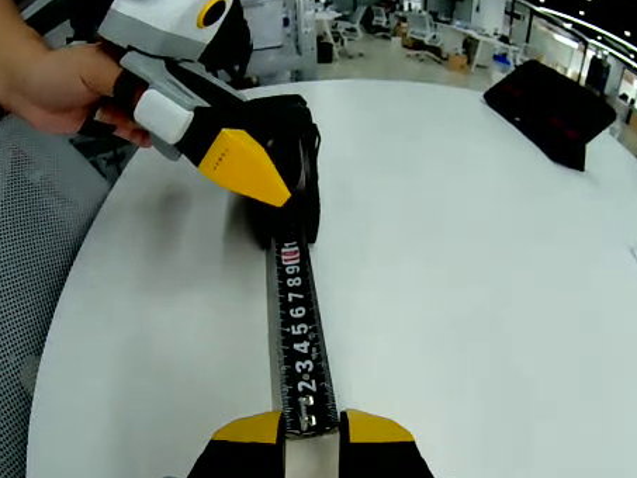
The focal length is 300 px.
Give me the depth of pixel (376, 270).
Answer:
188 millimeters
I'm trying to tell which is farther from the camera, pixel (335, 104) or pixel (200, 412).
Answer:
pixel (335, 104)
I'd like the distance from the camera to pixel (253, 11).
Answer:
842 millimeters
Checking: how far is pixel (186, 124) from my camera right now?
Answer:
132 millimeters
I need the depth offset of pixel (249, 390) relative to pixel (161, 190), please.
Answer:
-125 millimeters
